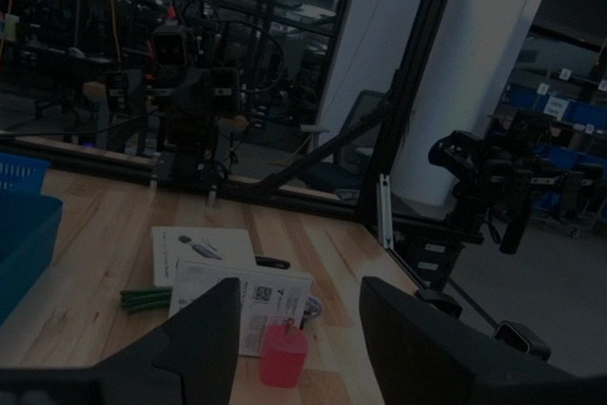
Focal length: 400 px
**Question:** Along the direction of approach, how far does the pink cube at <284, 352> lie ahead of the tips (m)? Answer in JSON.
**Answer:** {"result_m": 0.169}

